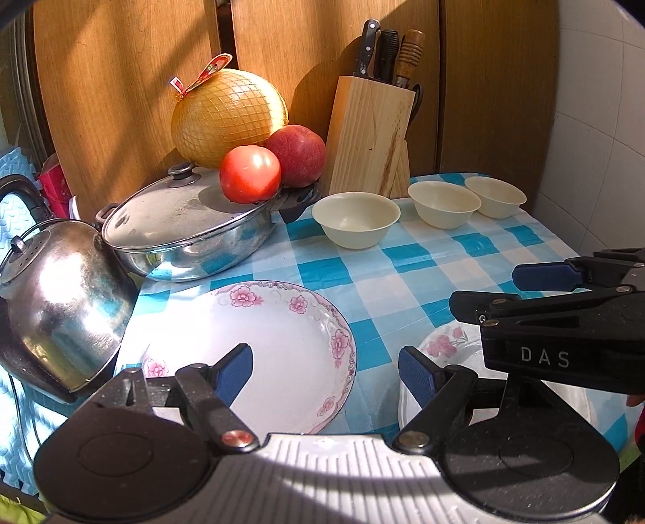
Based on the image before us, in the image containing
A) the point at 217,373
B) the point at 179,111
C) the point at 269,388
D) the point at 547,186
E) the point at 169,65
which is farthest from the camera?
the point at 547,186

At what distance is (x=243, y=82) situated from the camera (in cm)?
30.1

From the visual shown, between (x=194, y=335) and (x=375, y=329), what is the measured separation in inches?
6.98

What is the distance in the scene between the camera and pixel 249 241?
345 mm

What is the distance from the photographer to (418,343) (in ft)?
0.88

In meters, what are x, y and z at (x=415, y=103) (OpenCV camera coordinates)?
(0.148, -0.291, 0.418)

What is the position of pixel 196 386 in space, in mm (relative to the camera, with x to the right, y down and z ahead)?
(-39, 33, 82)

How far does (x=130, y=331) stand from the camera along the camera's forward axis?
11.54 inches

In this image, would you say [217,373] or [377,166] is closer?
[217,373]

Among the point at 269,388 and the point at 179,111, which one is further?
the point at 179,111

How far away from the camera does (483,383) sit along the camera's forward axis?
89mm

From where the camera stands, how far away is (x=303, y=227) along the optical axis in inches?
17.45

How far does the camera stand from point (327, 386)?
228 millimetres

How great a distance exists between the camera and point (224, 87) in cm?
28.8

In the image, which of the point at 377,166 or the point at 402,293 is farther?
the point at 377,166

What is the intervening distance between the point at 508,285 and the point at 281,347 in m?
0.28

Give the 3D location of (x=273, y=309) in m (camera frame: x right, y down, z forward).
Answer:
(-0.051, 0.029, 0.291)

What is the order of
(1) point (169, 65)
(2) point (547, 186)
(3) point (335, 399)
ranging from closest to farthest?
(3) point (335, 399) < (1) point (169, 65) < (2) point (547, 186)

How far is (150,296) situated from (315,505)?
1.215 ft

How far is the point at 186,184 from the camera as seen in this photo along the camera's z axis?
34.8cm

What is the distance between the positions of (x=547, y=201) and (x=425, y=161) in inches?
16.67

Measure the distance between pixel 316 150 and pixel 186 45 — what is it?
1.006 feet

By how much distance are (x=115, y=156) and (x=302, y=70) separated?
0.37 m
